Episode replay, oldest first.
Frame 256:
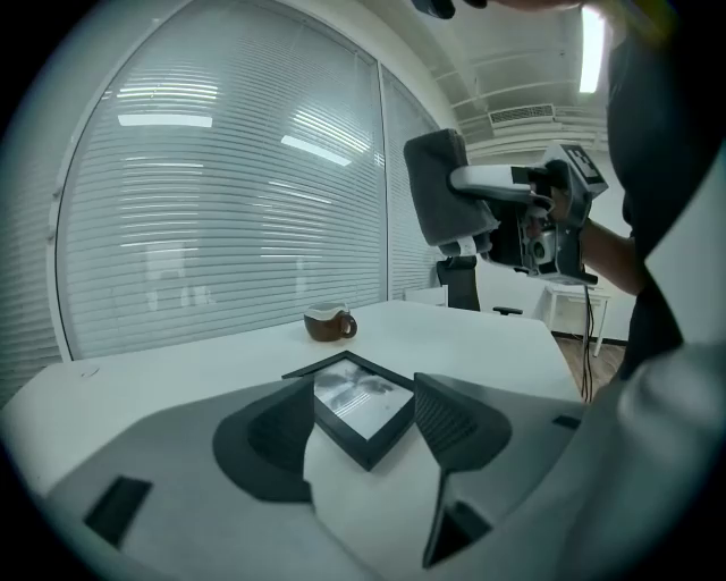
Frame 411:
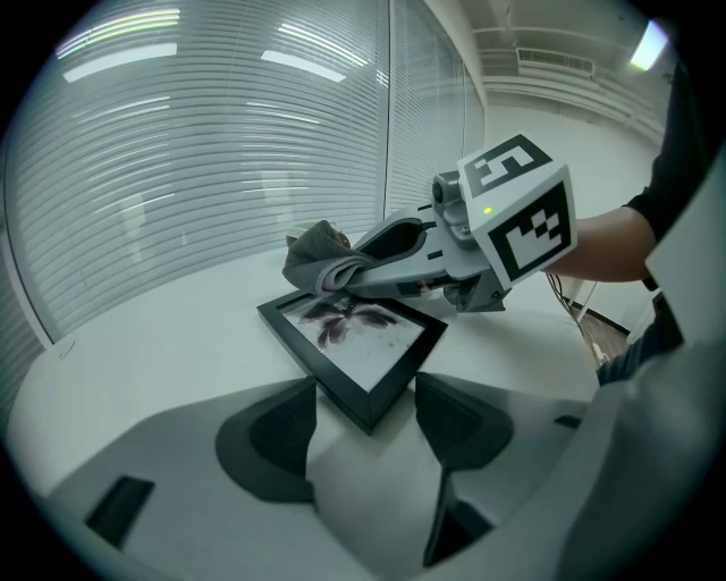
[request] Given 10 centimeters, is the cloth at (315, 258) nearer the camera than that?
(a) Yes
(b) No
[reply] b
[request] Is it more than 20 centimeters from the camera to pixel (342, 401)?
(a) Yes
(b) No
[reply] b
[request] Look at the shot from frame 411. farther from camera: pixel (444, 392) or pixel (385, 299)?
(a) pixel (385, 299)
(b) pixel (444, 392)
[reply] a
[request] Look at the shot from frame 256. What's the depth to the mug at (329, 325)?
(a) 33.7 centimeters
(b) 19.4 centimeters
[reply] a
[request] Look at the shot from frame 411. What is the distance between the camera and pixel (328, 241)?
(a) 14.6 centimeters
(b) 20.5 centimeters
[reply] a
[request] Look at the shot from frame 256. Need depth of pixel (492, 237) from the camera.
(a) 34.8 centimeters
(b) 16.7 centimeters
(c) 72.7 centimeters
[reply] b
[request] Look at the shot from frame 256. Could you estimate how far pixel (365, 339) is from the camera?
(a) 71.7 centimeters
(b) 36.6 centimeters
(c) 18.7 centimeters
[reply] b
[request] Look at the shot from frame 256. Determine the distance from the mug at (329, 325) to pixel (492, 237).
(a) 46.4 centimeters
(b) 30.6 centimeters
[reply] b
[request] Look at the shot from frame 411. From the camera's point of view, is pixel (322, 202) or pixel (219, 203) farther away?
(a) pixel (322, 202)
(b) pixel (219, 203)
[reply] a
